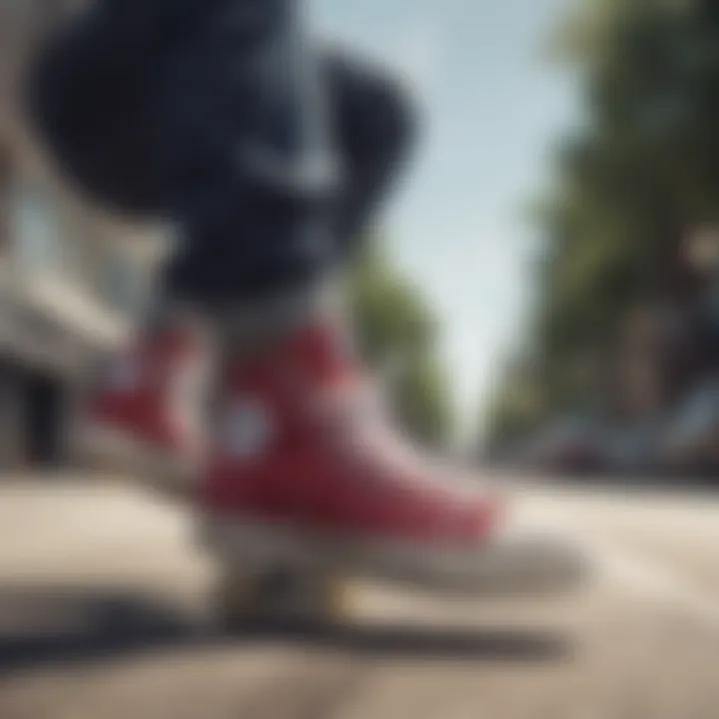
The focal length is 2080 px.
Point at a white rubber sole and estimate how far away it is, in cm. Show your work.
Location: (402, 559)
Endpoints: (205, 544), (585, 571)
Apparent size = √((585 − 205)² + (571 − 544)²) = 381 px
Real size ≈ 27.2 cm
Distance = focal length × real size / apparent size = 2080 × 27.2 / 381 = 148.5 cm
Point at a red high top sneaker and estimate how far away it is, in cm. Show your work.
Location: (351, 484)
Endpoints: (222, 418), (563, 583)
Apparent size = √((563 − 222)² + (583 − 418)²) = 379 px
Real size ≈ 27.3 cm
Distance = focal length × real size / apparent size = 2080 × 27.3 / 379 = 149.8 cm
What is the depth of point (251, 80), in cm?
142.3
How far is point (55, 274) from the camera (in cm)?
155.0
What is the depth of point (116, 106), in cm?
149.2
